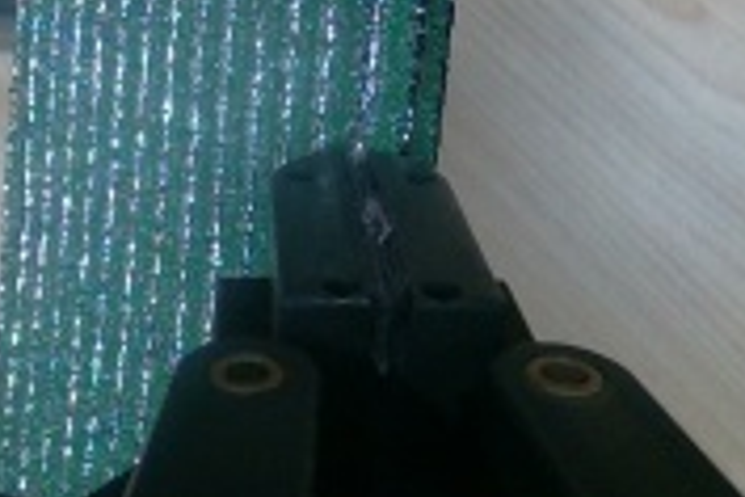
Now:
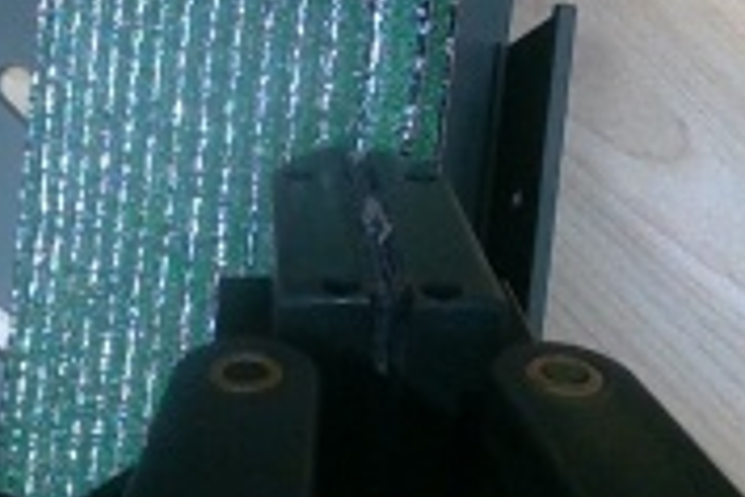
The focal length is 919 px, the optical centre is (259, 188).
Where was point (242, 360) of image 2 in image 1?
on the gripper
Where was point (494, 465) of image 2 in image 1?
on the gripper
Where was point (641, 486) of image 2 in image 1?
on the gripper
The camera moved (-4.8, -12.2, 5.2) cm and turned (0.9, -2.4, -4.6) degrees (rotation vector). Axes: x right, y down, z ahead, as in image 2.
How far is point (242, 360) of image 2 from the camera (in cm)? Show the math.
Same point in image 1: it moves with the camera, so can't triangulate
Depth by eye ≈ 7.6 cm
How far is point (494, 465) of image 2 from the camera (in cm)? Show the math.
Same point in image 1: it moves with the camera, so can't triangulate
Depth by eye ≈ 7.2 cm
